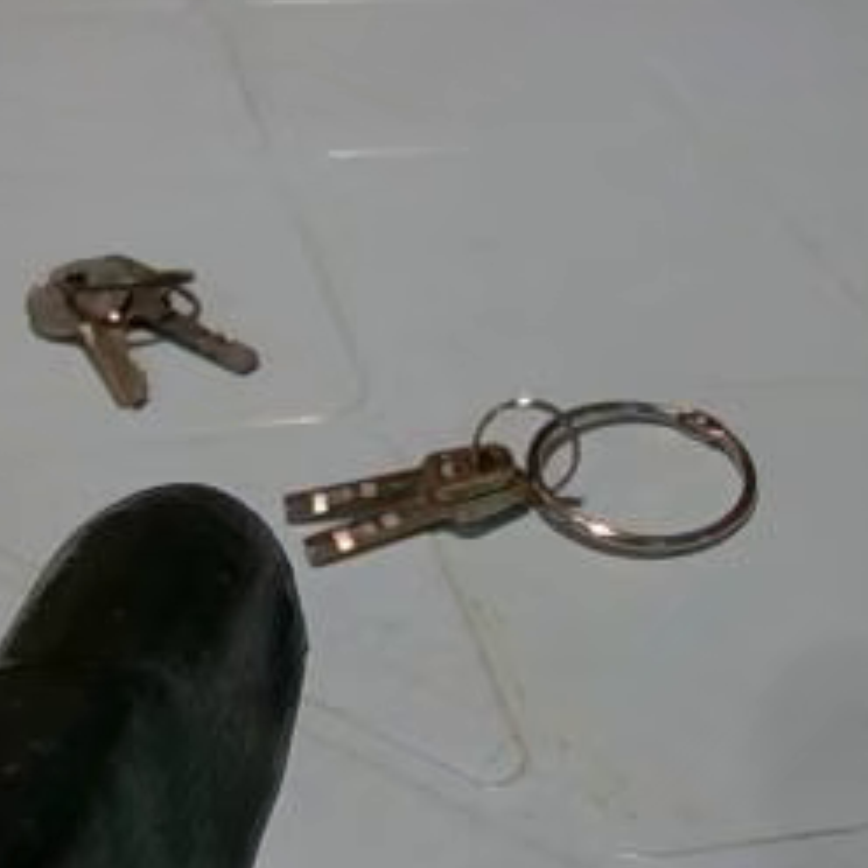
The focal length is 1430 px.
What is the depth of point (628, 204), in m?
0.34
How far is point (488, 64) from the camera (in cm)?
40.2
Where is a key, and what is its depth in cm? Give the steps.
Pixel: (453, 488)
Opposite edges: (334, 521), (524, 473)
Size in pixels = sqrt((524 - 334)**2 + (521 - 473)**2) = 196 px
True size ~ 3.4 cm
Distance = focal length * true size / size in pixels = 1430 * 3.4 / 196 = 24.8 cm
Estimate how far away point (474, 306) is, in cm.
30.1
